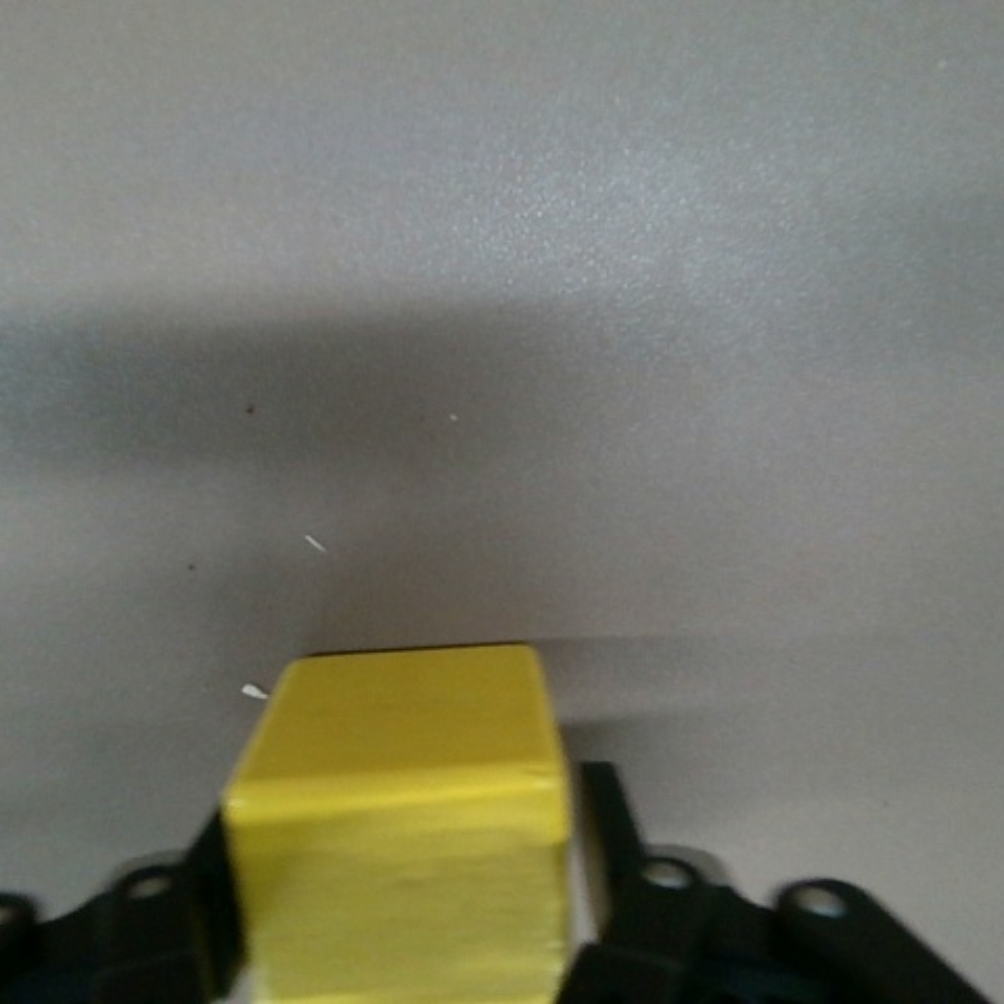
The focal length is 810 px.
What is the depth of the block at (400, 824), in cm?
11.5
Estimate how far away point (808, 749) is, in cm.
17.2
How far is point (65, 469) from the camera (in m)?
0.15
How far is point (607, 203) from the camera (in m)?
0.15
